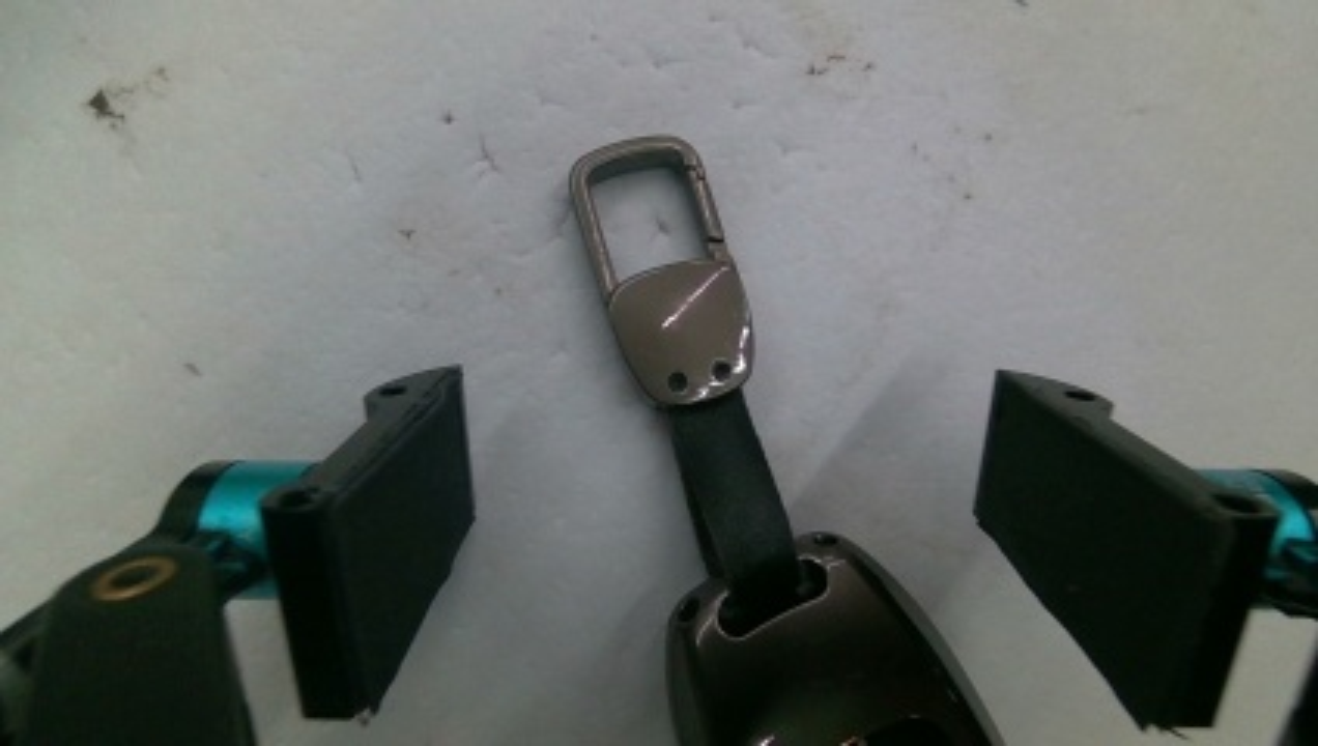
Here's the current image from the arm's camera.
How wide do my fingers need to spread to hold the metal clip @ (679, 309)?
2.0 cm
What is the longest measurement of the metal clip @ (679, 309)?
4.2 cm
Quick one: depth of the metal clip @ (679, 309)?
9.9 cm
